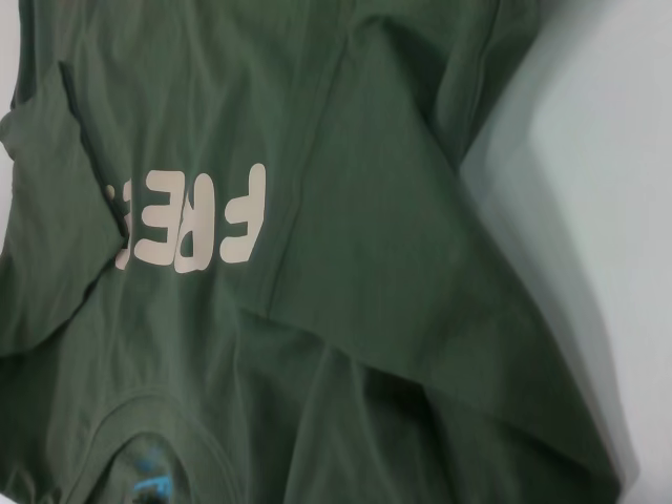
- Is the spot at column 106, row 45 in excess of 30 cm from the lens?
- yes
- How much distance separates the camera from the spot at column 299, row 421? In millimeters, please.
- 265 mm
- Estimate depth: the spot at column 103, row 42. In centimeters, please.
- 42.6 cm
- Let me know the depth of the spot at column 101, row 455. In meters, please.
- 0.384 m
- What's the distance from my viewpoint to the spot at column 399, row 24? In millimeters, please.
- 235 mm
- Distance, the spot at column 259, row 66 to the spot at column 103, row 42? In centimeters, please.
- 17.8 cm
